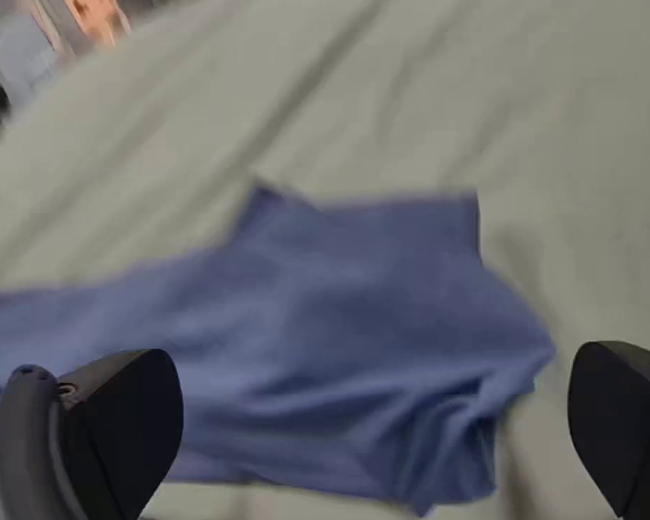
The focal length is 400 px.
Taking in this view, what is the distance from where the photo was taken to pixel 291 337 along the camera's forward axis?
0.208 metres

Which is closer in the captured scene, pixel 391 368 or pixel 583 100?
pixel 391 368

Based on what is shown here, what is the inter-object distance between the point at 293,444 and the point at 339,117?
248mm

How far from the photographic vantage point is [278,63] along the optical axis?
42.7 centimetres

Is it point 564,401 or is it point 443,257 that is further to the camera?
point 443,257

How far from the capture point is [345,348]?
199 millimetres

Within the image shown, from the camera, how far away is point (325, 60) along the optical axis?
388mm

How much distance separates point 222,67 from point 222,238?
0.316m

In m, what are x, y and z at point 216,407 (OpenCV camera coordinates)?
(-0.056, 0.077, 0.199)

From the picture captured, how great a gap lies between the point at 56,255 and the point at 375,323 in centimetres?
36.3

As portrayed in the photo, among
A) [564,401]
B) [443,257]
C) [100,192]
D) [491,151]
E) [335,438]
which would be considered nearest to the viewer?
[564,401]

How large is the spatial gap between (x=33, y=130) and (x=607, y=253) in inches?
44.17

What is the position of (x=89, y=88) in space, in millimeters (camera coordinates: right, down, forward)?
(-555, -359, 770)

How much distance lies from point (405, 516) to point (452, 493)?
0.023 meters

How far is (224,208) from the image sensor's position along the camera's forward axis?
0.310 metres

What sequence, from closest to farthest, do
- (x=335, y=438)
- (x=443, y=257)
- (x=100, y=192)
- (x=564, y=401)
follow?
(x=564, y=401) < (x=335, y=438) < (x=443, y=257) < (x=100, y=192)

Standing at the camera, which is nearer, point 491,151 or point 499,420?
point 499,420

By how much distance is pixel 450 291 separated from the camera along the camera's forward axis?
19.1cm

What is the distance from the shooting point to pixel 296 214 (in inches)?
10.48

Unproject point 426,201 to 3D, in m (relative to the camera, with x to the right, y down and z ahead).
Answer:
(0.061, -0.034, 0.235)

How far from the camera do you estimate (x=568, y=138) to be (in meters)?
0.218

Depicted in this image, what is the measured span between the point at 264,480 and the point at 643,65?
37.6 centimetres

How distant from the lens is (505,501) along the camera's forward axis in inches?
5.55
